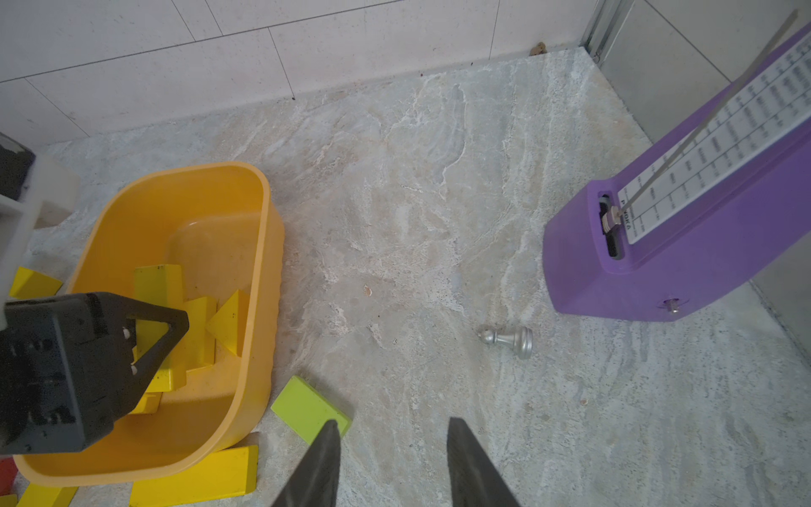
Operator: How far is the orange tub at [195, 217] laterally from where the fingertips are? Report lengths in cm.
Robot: It's 22.9 cm left.
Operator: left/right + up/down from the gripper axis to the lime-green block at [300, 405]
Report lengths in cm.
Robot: Shift 7.7 cm left and 10.8 cm down.
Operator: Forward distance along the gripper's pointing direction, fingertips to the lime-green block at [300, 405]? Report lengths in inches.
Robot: Roughly 3.8 in.
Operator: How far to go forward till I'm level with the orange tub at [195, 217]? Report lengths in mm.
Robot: The orange tub at [195, 217] is 250 mm ahead.
